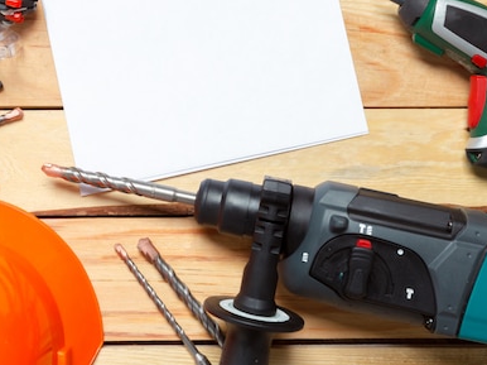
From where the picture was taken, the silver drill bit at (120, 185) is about 77.1 centimetres away.
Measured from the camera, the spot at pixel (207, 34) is 80.3 centimetres away.
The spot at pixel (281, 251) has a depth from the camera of 73.2 centimetres.
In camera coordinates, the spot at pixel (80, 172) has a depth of 77.4 centimetres.
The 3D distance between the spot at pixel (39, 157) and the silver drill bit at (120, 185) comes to 6.8 centimetres.
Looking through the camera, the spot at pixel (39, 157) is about 79.7 centimetres away.
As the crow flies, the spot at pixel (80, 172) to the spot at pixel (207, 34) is 13.8 centimetres.
